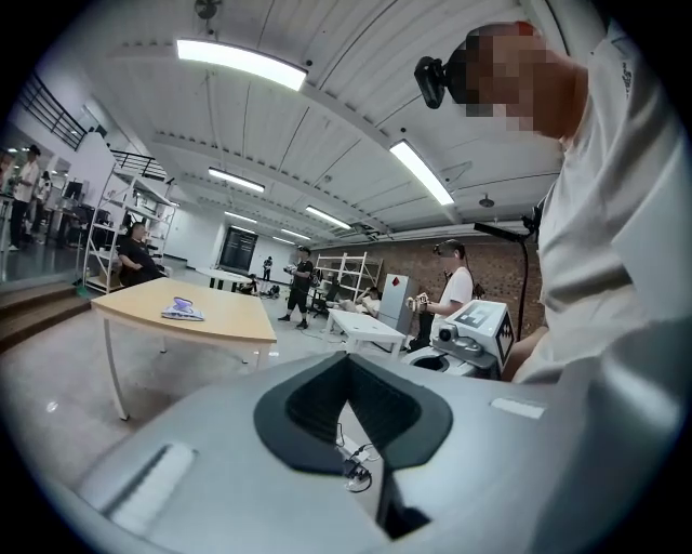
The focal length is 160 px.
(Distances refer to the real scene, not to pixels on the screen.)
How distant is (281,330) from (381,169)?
3.367 meters

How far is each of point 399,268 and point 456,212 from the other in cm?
191.4

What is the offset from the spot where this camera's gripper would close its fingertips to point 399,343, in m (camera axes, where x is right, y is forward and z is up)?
(0.542, 1.419, -0.651)

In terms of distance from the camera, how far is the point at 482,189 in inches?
73.77

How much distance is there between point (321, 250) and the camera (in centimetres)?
619.6

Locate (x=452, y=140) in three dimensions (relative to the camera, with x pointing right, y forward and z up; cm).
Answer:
(122.0, 133.2, 152.7)

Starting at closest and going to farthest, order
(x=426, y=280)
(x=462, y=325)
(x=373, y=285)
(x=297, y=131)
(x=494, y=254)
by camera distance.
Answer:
(x=462, y=325), (x=297, y=131), (x=494, y=254), (x=426, y=280), (x=373, y=285)

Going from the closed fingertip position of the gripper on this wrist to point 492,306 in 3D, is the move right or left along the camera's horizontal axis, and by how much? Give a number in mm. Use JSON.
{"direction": "right", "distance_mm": 204}

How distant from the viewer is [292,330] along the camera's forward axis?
3.119 meters

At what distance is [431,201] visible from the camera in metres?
2.706

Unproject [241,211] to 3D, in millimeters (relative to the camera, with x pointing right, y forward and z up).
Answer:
(-3930, 5352, 2383)

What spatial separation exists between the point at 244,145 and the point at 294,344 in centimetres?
354.8

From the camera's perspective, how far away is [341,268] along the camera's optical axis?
16.591 ft

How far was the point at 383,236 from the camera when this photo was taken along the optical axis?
4363 mm

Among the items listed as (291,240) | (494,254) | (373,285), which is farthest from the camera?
(291,240)

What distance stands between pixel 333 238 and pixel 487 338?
575.7 centimetres

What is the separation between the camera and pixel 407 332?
11.008 feet

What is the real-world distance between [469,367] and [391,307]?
322.5cm

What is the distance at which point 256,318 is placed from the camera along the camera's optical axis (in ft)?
3.412

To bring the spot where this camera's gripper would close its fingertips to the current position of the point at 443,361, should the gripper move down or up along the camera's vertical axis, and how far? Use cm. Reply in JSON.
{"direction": "down", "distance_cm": 6.3}

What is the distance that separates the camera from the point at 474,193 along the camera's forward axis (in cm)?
202.8

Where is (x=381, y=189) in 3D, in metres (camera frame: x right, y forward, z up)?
(0.676, 2.825, 1.589)

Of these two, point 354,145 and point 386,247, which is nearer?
point 354,145

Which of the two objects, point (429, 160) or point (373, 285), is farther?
point (373, 285)

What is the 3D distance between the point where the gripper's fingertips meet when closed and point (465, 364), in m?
0.163

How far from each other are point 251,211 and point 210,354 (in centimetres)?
543.9

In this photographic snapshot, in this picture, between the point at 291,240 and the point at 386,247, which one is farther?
the point at 291,240
